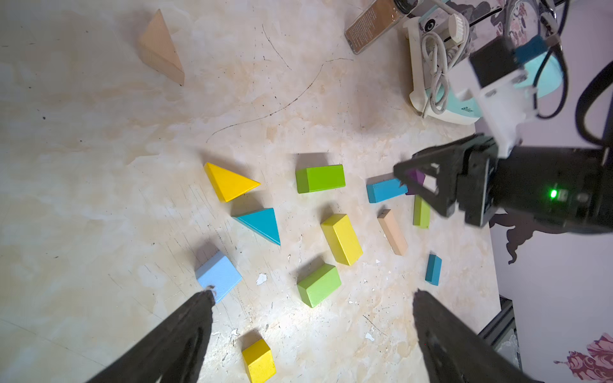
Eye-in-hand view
### Lining up with the small yellow cube located at 256,354 — what's the left/right and up/down move for the gripper? I need it in centimeters.
5.4 to the left, 16.1 down

### Is the light blue cube located at 433,272 located on the left relative to the gripper in this image?
No

### How far would the fingers have to move in a straight line to touch the light-blue block located at 260,221? I need it in centimeters. Number only.
14.2

### Approach-axis distance from fingertips to the light blue cube located at 433,272, please. I need it in centimeters. Number only.
23.7

### How far is the small yellow cube located at 256,354 from me, looking through this camera? I need it in centimeters. Number only.
22.3

